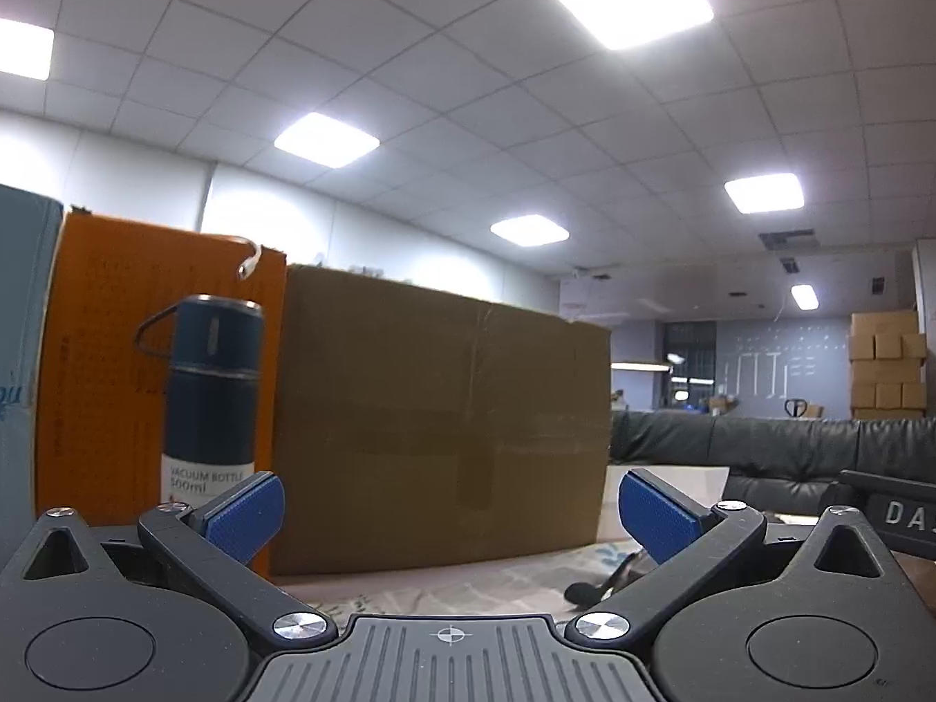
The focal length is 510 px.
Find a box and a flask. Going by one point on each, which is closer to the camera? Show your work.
Box: pixel (445, 420), depth ≈ 41.7 cm
Flask: pixel (213, 393), depth ≈ 20.8 cm
Depths: 20.8 < 41.7
Answer: flask
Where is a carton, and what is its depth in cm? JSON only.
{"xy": [99, 372], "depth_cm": 28.8}
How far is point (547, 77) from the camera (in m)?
2.415
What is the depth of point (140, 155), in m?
3.106
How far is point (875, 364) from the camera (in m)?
2.795
